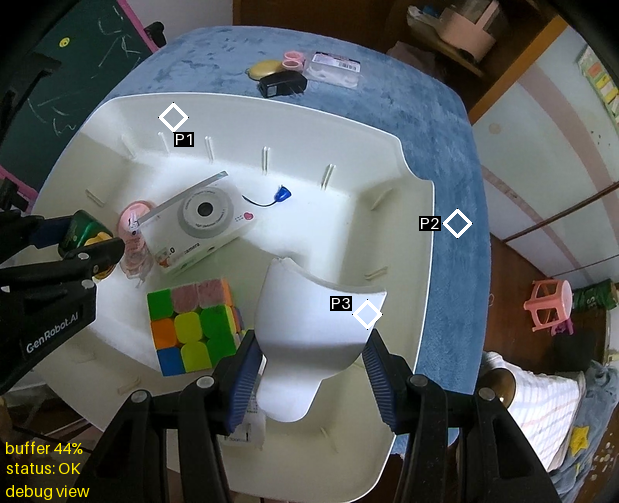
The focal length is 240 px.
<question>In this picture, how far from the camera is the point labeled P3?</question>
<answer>Around 10cm</answer>
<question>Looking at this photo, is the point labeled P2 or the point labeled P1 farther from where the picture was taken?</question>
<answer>The point labeled P2</answer>
